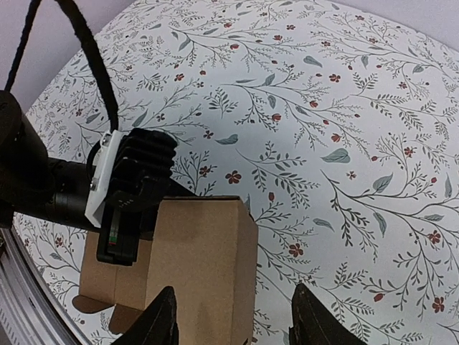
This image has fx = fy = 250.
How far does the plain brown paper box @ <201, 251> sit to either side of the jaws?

1.9 cm left

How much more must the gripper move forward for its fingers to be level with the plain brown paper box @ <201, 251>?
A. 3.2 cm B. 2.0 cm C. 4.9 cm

C

